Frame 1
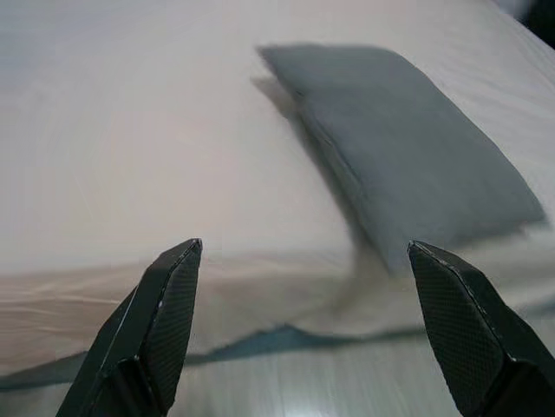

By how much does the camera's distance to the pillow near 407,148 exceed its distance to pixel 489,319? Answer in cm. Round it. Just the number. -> 35
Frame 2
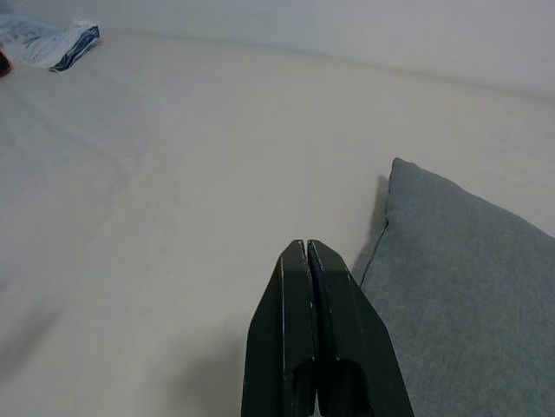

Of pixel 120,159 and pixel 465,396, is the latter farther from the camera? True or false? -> False.
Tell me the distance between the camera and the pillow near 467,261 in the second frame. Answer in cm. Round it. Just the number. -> 32
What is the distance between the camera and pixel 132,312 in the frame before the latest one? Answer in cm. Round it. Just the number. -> 7
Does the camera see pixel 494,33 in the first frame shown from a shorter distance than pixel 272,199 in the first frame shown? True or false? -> False.
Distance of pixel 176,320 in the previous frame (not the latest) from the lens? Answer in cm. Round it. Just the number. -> 9
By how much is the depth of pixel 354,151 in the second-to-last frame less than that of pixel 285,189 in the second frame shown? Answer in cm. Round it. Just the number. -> 8
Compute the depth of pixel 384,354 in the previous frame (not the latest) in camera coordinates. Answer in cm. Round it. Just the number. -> 76
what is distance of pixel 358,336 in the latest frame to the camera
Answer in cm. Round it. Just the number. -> 7
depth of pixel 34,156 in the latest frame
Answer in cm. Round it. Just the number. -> 55
